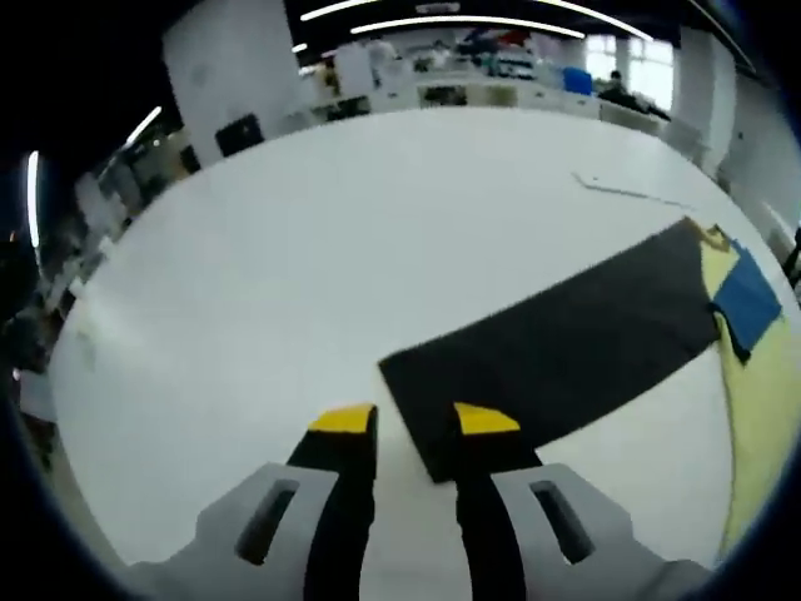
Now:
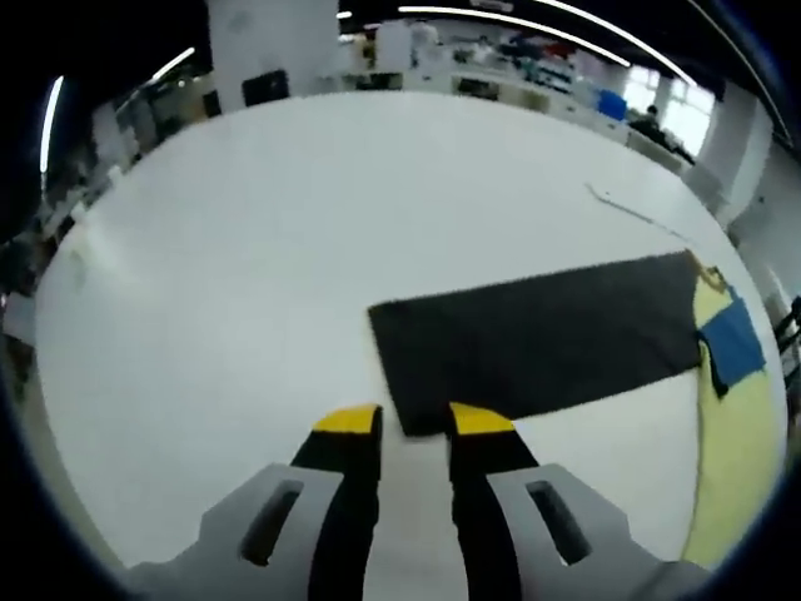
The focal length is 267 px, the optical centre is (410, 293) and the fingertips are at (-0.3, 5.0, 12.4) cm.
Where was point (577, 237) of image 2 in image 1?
[574, 235]
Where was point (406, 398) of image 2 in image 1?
[423, 433]
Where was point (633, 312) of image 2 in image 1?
[645, 302]
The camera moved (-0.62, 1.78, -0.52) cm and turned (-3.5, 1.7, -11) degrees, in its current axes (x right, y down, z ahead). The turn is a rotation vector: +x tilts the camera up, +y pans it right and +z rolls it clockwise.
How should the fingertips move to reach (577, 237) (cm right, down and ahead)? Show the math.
In image 1: (574, 235)
Lens distortion: too large to triangulate
Depth ≈ 23.1 cm
Right of the camera ≈ 17.2 cm
Down from the camera ≈ -5.8 cm
Offset = (right, down, depth) - fingertips = (17.2, -5.8, 23.1) - (-0.3, 5.0, 12.4) = (17.5, -10.8, 10.7) cm
Between the fingers? no
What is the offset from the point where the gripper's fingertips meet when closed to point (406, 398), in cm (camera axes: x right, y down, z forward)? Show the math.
In image 1: (423, 433)
Lens distortion: too large to triangulate
Depth ≈ 13.6 cm
Right of the camera ≈ -0.2 cm
Down from the camera ≈ 5.7 cm
Offset = (right, down, depth) - fingertips = (-0.2, 5.7, 13.6) - (-0.3, 5.0, 12.4) = (0.1, 0.7, 1.2) cm
Between the fingers? maybe
